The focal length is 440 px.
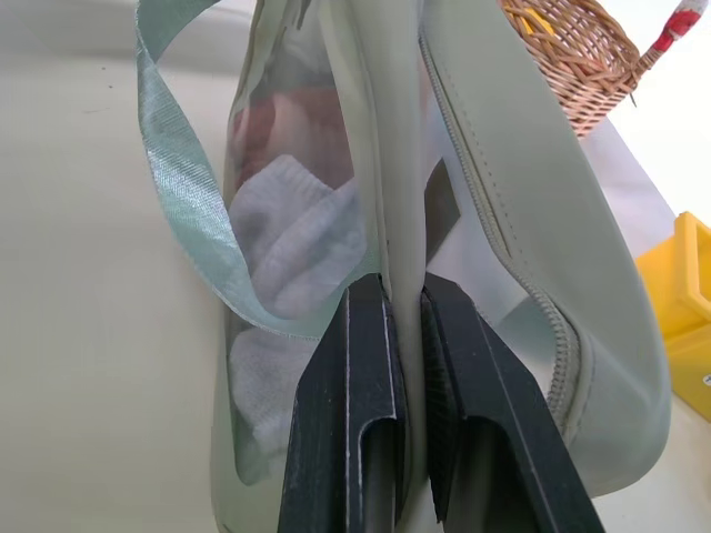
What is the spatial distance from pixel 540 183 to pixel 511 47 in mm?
44

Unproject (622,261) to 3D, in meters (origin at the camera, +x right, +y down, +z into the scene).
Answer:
(0.066, -0.001, 0.106)

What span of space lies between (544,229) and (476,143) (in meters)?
0.027

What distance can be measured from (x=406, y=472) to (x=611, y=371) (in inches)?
1.85

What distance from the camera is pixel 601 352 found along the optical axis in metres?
0.087

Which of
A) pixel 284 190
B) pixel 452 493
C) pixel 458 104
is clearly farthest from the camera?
pixel 284 190

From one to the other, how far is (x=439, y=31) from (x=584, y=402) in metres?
0.098

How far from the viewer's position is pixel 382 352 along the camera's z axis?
6.5 cm

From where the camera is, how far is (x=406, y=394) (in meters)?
0.072

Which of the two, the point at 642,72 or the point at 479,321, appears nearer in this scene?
the point at 479,321

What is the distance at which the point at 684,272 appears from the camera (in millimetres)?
318

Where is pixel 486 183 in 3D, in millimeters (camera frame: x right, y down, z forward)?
(34, -20, 108)

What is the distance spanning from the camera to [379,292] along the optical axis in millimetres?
77

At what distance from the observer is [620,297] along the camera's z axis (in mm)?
99

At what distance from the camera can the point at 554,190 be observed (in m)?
0.109

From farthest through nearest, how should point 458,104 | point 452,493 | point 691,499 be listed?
point 691,499 → point 458,104 → point 452,493

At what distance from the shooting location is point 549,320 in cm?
9.2

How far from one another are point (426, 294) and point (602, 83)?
42.8cm

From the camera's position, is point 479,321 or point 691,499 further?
point 691,499

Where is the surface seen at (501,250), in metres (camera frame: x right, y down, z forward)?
(0.036, -0.004, 0.103)

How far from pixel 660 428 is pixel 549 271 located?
3.8 centimetres

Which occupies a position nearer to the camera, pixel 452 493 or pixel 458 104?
pixel 452 493

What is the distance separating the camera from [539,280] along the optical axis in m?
0.099
